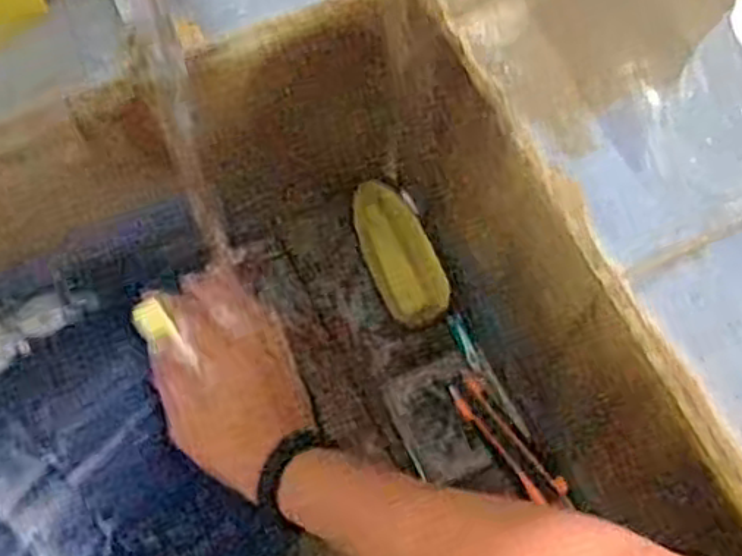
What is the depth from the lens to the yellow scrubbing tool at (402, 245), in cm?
78.2
